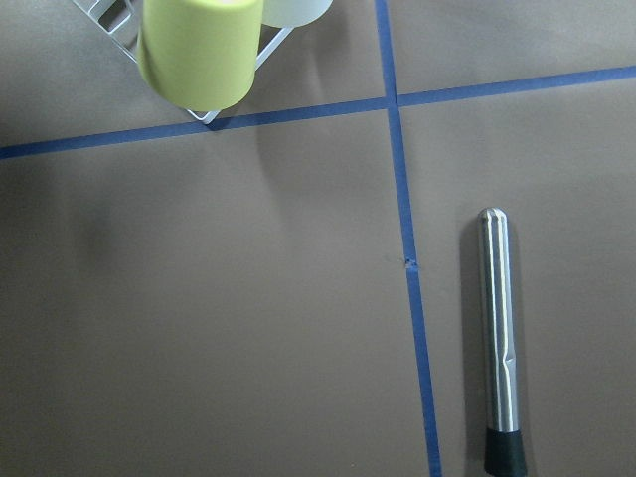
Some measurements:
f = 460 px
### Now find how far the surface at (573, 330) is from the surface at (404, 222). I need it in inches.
6.4 in.

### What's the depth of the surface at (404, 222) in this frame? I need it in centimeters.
37.9 cm.

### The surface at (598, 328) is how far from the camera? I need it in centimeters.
37.4 cm.

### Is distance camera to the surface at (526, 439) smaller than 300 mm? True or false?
False.

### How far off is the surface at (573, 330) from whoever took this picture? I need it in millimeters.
375 mm.

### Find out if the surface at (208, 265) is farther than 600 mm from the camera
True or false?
False.

